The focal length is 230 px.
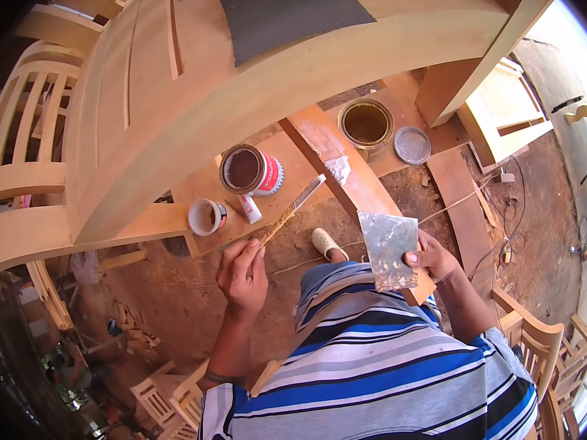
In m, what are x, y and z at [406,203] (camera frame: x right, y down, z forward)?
(0.628, -0.097, 1.143)

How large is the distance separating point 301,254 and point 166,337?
175.5 cm

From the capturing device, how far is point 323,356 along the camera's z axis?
8.75 inches

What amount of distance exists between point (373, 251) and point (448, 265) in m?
0.130

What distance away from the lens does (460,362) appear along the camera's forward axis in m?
0.144

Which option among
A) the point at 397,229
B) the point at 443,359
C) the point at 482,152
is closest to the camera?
the point at 443,359

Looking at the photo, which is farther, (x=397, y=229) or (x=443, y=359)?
(x=397, y=229)

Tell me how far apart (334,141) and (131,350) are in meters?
3.364

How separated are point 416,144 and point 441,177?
762 mm

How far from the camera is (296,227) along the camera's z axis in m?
1.329

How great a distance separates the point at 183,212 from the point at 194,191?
3.65 inches

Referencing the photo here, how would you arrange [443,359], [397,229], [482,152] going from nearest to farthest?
[443,359], [397,229], [482,152]

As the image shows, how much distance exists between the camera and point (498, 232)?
3.162 ft

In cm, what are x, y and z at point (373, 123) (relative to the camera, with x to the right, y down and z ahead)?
(19.4, -24.0, 49.7)

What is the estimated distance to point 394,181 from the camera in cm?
113.9

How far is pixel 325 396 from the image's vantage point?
0.165 m

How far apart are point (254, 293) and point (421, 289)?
9.23 inches

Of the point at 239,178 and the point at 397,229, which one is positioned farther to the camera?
the point at 239,178

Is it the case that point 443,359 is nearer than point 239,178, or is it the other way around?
point 443,359

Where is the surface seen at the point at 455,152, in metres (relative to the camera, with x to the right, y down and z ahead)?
(0.913, -0.392, 0.997)

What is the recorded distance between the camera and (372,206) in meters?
0.274

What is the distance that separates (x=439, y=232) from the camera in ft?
3.651

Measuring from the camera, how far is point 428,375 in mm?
146
